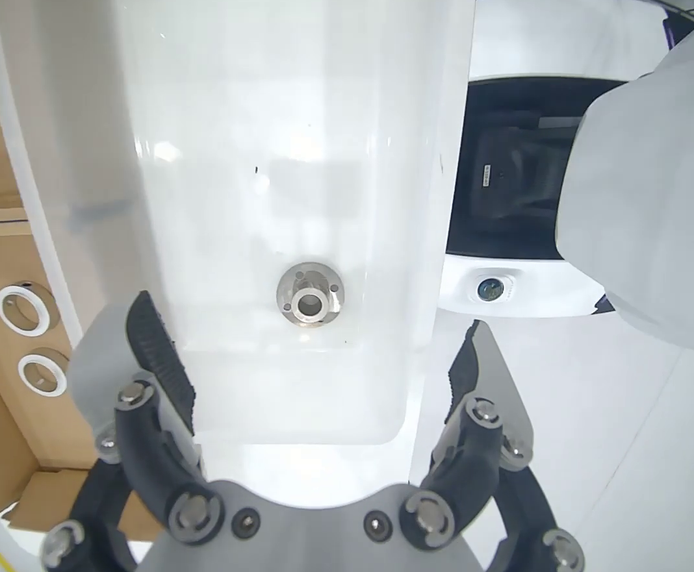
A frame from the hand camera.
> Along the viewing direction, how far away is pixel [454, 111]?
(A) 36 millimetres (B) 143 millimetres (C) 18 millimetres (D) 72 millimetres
B
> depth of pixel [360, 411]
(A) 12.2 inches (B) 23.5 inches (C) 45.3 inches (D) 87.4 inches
A
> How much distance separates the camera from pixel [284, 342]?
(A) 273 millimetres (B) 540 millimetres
A
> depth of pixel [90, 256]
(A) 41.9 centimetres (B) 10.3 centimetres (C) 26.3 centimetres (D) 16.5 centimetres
D
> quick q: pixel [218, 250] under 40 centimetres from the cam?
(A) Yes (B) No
A
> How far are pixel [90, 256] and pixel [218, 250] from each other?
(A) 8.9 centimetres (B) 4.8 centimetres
A
